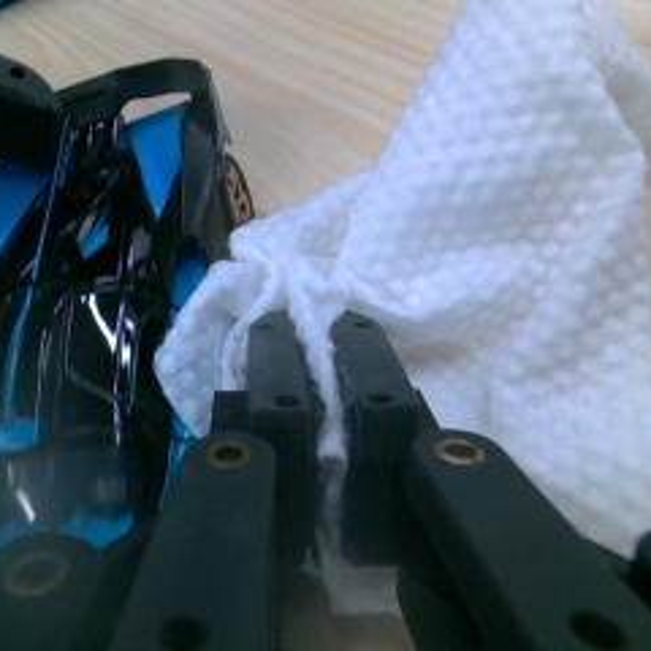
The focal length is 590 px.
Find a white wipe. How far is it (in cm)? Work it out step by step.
Pixel: (473, 242)
Edges: (192, 301), (647, 269)
Span in pixels = √((647 − 192)² + (301 − 269)²) = 456 px
Physical span ≈ 6.9 cm
Depth = focal length × physical span / span in pixels = 590 × 6.9 / 456 = 8.9 cm
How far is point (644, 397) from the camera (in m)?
0.082
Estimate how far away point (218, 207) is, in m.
0.118
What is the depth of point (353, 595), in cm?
8.2
